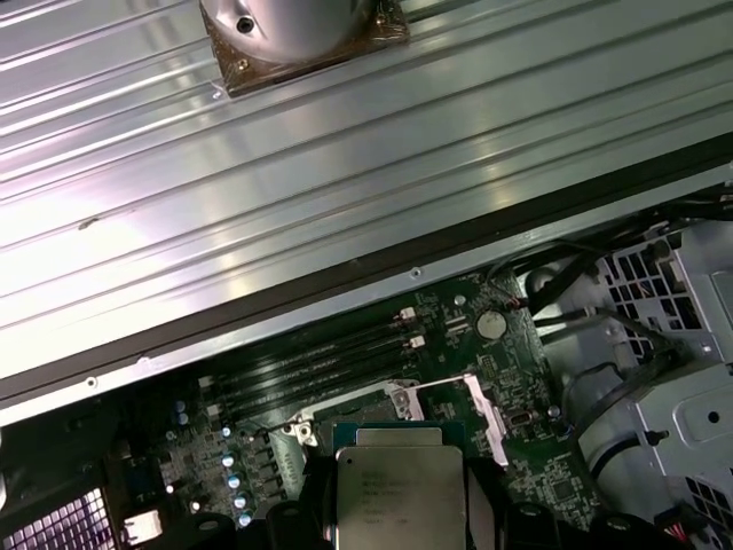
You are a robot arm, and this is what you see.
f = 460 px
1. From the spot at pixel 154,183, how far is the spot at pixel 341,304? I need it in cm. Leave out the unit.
27.0
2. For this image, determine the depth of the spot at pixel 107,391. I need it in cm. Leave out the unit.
18.4
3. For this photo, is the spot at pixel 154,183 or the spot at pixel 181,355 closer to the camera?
spot at pixel 181,355
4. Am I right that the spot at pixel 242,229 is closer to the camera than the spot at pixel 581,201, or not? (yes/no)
no
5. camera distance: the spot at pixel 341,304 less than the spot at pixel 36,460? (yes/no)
yes
